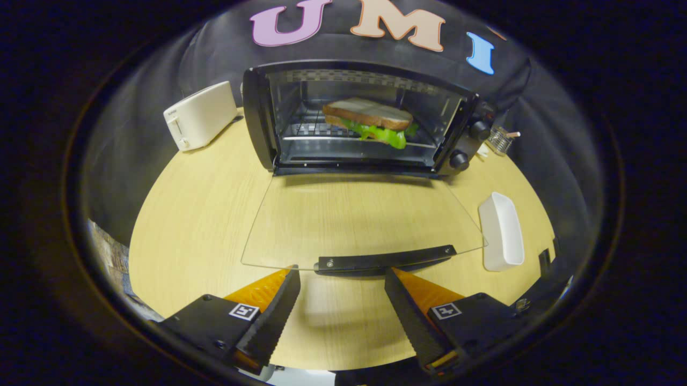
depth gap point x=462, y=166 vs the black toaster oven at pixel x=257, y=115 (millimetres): 75
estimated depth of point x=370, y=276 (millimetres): 173
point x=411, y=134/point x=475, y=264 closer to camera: point x=475, y=264
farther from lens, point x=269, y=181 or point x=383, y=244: point x=269, y=181
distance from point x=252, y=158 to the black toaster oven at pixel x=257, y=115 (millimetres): 155
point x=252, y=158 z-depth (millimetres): 292
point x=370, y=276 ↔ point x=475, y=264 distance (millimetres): 159
